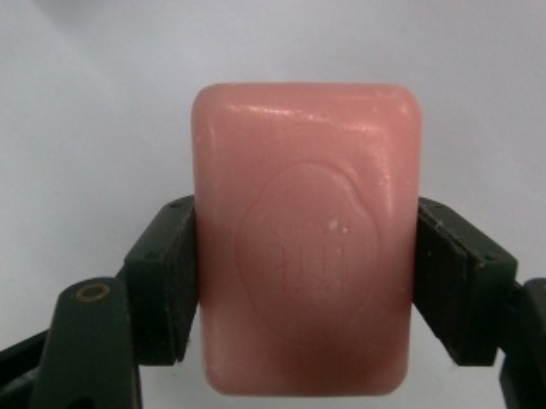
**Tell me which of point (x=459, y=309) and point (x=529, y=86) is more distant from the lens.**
point (x=529, y=86)

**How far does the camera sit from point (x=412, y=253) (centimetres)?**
~7.9 cm

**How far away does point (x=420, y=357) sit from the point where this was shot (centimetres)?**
~16.2 cm

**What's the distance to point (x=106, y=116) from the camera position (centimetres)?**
~14.9 cm

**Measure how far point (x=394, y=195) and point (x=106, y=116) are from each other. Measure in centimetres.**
~12.2 cm

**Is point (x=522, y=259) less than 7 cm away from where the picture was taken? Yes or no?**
no

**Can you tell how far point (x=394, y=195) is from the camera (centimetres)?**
~7.5 cm

